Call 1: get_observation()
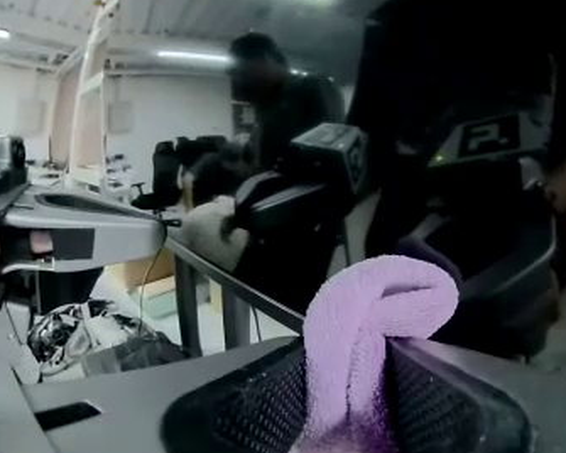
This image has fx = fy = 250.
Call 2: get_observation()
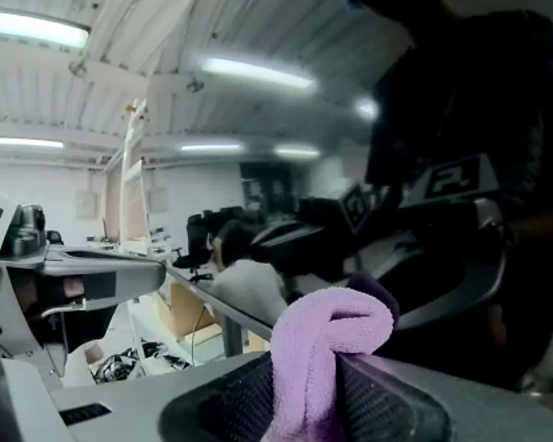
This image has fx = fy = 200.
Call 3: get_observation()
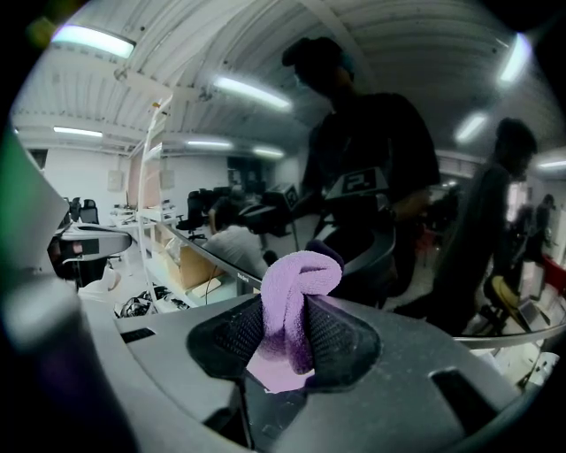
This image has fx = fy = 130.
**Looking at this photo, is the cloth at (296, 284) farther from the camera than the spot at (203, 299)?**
No.

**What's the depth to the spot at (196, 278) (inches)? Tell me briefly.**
Around 26.6 inches.

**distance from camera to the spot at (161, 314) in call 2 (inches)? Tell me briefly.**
38.6 inches or so.

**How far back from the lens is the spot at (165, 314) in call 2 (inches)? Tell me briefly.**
36.1 inches or so.

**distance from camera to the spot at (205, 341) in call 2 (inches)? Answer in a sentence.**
I'd estimate 32.6 inches.

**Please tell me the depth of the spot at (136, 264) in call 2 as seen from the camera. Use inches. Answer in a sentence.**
It's roughly 6.5 inches from the lens.

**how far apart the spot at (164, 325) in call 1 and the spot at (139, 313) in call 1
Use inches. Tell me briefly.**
Around 6.1 inches, point to point.

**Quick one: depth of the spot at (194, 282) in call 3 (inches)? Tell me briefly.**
Around 26.4 inches.

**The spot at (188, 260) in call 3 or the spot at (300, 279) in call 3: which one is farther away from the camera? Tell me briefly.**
The spot at (188, 260) in call 3.

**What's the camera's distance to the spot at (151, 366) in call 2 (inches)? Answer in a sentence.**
The camera is 46.6 inches from the spot at (151, 366) in call 2.

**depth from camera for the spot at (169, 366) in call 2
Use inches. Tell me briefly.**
Somewhere near 45.6 inches.

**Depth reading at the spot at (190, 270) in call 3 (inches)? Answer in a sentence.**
The depth is 25.4 inches.

